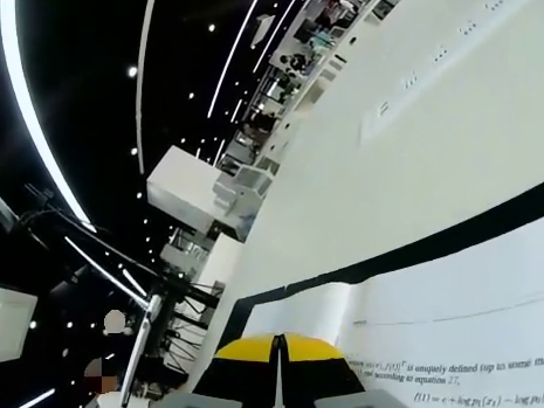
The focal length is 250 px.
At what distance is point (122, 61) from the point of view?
222.8 cm

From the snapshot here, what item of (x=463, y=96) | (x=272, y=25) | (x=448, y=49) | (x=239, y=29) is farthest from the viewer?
(x=272, y=25)

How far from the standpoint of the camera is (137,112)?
10.117ft

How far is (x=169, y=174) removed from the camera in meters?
4.443

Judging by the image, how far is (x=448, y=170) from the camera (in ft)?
0.326

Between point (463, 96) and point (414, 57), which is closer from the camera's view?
point (463, 96)

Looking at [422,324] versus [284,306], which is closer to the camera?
[422,324]

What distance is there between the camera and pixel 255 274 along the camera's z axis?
34.3 centimetres

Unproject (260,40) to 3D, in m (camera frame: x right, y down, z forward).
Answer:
(-0.285, -3.929, 4.965)

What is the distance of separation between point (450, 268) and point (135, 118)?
13.227ft

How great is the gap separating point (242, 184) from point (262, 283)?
3.282 metres

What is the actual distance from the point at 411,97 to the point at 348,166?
0.302 feet

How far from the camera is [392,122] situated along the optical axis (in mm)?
186

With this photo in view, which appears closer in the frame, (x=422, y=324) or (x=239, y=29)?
(x=422, y=324)

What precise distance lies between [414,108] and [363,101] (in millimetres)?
154

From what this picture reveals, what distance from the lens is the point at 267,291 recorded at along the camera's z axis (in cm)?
25.5

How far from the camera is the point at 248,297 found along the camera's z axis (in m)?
0.310

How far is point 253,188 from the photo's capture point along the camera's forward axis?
3.499m

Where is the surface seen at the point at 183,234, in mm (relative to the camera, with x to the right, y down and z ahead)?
(-1795, 589, 4742)

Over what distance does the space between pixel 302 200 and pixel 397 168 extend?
18.0 centimetres

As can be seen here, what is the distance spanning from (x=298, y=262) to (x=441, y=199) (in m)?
0.146

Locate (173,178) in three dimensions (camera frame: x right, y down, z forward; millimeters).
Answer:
(-1855, -515, 4423)

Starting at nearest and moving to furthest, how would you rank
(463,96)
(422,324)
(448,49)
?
(422,324), (463,96), (448,49)
